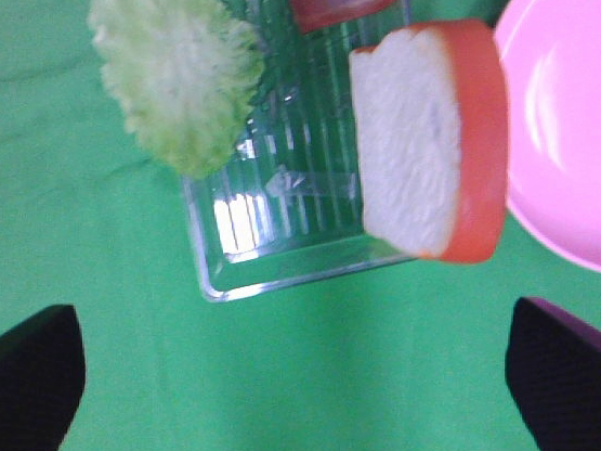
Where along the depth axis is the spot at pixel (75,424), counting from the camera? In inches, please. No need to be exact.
Roughly 14 in from the viewpoint.

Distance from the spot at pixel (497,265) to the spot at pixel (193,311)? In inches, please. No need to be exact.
~8 in

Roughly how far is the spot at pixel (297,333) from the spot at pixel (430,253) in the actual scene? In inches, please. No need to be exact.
It comes to 6 in.

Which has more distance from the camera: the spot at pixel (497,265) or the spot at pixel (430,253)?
The spot at pixel (497,265), by depth.

